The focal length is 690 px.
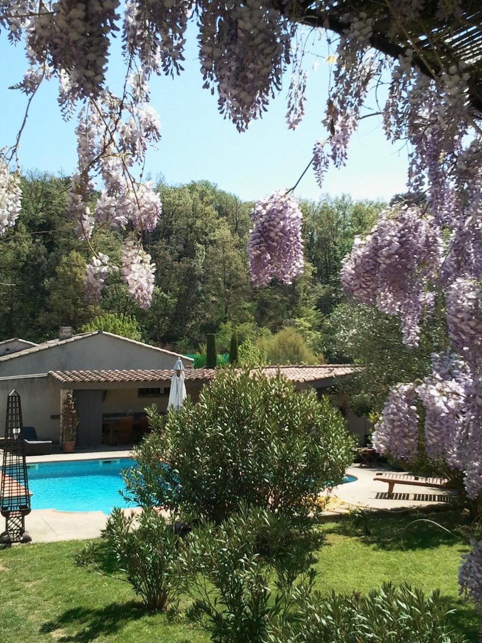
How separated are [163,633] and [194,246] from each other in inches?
1352

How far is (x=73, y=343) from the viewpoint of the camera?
817 inches

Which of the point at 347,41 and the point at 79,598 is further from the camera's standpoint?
the point at 79,598

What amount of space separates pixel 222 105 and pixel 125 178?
1.16 metres

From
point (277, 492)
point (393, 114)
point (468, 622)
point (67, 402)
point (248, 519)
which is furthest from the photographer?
point (67, 402)

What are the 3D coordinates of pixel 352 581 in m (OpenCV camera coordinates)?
(1.19, 2.79, 7.47)

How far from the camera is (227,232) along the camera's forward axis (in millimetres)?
39322

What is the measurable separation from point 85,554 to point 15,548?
1469 mm

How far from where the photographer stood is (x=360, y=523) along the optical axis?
10205mm

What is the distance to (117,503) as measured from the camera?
1330 centimetres

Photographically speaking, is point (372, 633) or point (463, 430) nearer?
point (463, 430)

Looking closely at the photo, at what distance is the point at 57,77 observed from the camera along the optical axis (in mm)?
2817

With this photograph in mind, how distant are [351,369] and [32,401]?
8.86 meters

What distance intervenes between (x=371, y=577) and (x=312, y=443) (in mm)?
1708

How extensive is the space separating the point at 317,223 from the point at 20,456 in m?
33.7

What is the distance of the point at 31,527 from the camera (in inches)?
397

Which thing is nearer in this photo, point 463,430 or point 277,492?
point 463,430

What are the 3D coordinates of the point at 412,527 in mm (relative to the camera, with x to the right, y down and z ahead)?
(2525, 3041, 10240)

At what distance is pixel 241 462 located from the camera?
7.03 m

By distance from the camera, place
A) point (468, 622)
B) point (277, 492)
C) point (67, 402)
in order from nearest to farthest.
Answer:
1. point (468, 622)
2. point (277, 492)
3. point (67, 402)

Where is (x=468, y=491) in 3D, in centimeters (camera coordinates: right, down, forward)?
(95, 71, 290)

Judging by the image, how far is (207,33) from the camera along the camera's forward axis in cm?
197

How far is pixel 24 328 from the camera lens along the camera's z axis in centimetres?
3411
